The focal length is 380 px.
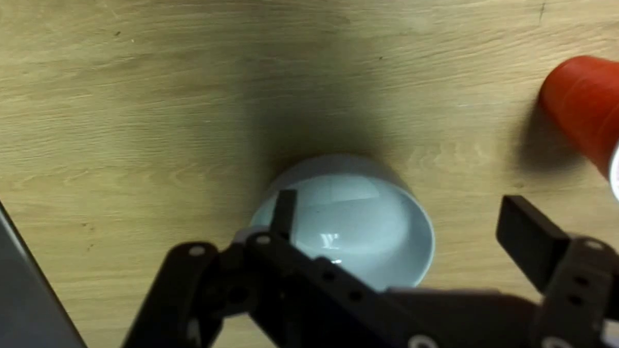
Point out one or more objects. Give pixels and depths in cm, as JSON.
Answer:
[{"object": "cup", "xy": [595, 104], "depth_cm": 26.3}, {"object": "bowl", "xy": [359, 226], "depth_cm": 40.7}]

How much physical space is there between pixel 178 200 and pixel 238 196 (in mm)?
64

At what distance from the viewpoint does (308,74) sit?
1.079 ft

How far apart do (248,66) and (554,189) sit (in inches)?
13.23

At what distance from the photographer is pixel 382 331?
2.84 inches

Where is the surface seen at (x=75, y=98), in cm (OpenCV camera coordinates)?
(-20.8, -6.7, 34.1)

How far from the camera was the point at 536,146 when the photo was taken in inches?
14.33

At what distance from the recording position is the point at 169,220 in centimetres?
41.1

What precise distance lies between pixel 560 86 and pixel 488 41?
0.229ft

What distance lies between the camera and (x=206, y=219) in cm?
41.0

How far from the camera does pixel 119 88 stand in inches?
13.22

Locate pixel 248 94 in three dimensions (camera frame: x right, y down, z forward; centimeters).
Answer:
(-5.5, -7.1, 33.8)

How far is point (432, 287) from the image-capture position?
482 mm

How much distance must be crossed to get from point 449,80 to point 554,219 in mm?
214

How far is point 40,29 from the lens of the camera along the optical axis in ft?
1.02

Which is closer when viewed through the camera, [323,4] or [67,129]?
[323,4]

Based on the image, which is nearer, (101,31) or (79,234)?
(101,31)

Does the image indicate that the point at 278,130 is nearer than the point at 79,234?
Yes
